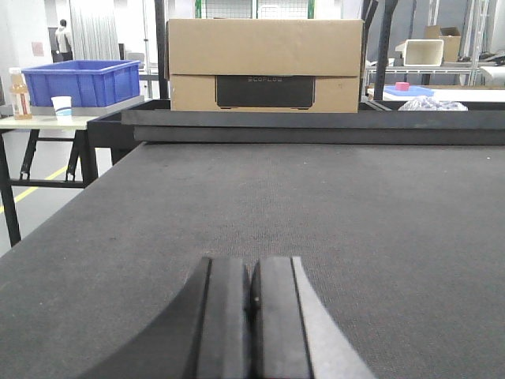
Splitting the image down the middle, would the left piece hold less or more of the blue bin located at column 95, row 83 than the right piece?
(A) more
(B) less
A
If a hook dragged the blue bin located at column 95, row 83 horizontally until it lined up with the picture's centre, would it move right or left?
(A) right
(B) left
A
